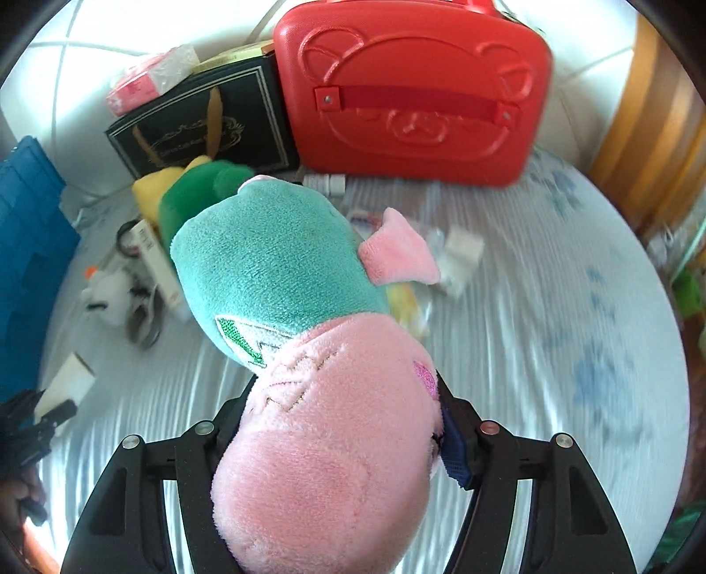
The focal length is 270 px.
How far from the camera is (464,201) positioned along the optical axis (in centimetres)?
29.5

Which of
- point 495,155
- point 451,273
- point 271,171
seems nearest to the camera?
point 451,273

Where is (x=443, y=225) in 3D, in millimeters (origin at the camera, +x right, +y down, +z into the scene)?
(107, -84, 280)

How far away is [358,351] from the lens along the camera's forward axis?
0.083m

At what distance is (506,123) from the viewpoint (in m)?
0.200

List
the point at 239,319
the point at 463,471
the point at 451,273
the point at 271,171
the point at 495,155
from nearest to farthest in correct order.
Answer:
the point at 463,471, the point at 239,319, the point at 451,273, the point at 495,155, the point at 271,171

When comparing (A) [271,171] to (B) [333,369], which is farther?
(A) [271,171]

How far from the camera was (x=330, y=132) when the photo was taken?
0.252 metres

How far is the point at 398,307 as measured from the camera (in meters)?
0.223

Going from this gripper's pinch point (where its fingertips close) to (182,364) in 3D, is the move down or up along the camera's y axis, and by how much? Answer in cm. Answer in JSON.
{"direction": "down", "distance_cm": 2.8}

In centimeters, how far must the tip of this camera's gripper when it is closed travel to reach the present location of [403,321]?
10.4

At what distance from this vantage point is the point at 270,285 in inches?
3.57

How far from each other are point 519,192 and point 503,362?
0.812 ft

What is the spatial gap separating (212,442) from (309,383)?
1.46 inches

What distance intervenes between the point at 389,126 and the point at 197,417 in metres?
0.345

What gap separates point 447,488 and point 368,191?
0.321 meters

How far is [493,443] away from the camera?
0.065 m

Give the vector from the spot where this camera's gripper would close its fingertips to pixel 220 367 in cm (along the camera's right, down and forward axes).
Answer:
(-12.1, 2.7, 10.0)

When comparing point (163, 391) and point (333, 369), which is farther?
point (163, 391)

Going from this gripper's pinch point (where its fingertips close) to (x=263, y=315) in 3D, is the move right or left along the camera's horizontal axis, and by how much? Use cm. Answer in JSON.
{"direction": "left", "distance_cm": 3.0}

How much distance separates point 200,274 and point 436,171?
286 millimetres

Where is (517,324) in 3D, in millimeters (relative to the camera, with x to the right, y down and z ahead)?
(163, 23, 221)

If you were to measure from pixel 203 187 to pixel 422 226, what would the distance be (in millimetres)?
225

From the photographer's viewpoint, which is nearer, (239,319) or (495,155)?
(239,319)

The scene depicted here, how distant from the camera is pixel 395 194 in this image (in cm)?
30.4

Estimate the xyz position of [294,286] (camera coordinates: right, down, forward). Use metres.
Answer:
(-0.018, -0.005, 0.092)

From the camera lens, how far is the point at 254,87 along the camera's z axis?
22.9cm
